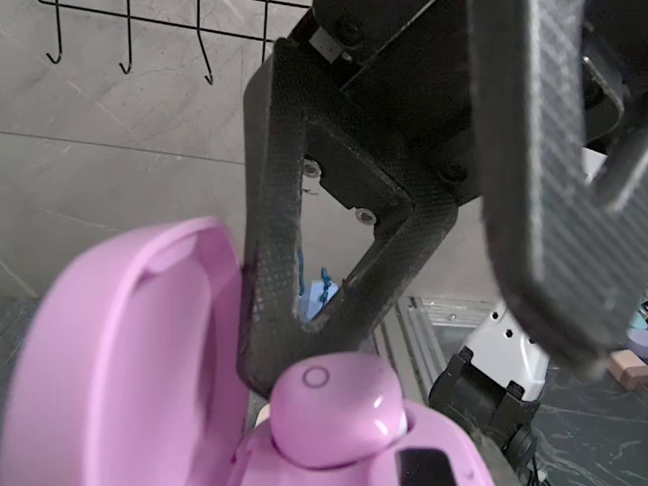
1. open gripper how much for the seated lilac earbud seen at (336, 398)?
0.9 in
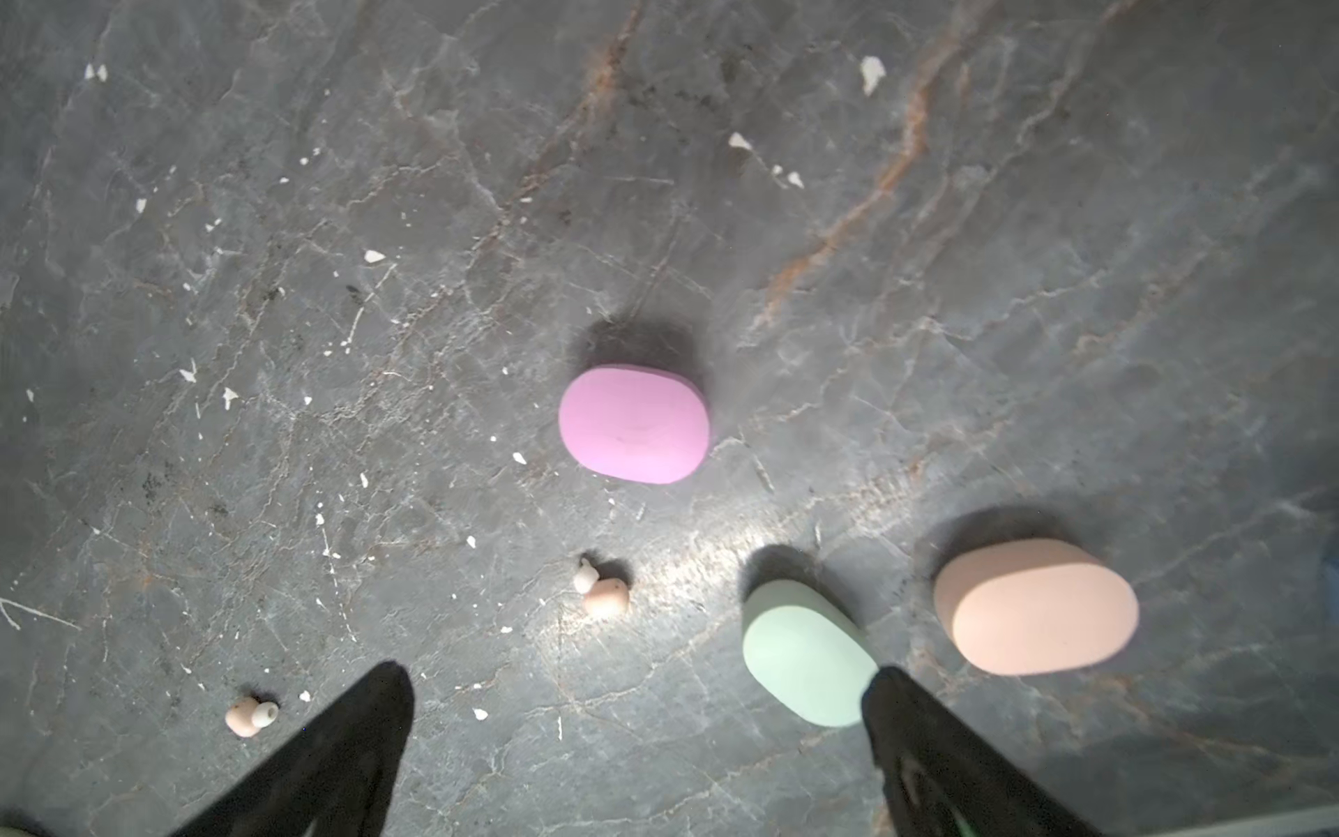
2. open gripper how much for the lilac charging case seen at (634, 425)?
2.3 in
